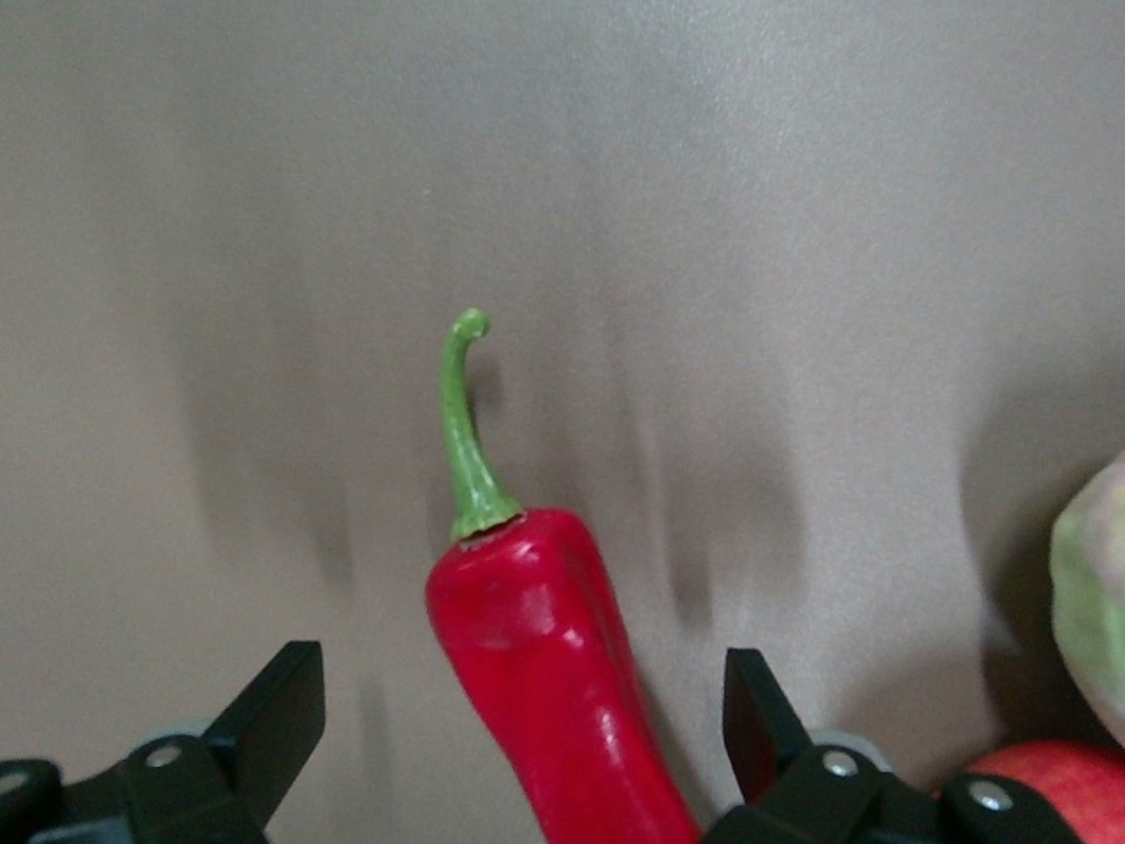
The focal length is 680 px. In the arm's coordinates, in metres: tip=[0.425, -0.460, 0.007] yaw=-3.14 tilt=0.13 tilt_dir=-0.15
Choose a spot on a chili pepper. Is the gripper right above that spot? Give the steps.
Chili pepper: at (537, 677)
Where the gripper would land: (525, 687)
Error right in the image: about 0.008 m
Error up in the image: about 0.014 m
Image right, in the arm's axes = (cos(yaw), sin(yaw)) = (cos(-3.14), sin(-3.14)) = (-1.000, -0.002)
Image up, in the arm's axes = (-sin(yaw), cos(yaw)) = (0.002, -1.000)
Move = error right * image right + error up * image up = 0.008 * (-1.000, -0.002) + 0.014 * (0.002, -1.000) = (-0.008, -0.014) m
Goal = tip + move = (0.425, -0.460) + (-0.008, -0.014) = (0.417, -0.474) m
Length of the move = sqrt((-0.008)^2 + (-0.014)^2) = 0.016 m
Lined up (within 0.02 m)? 0.016 < 0.02, so yes
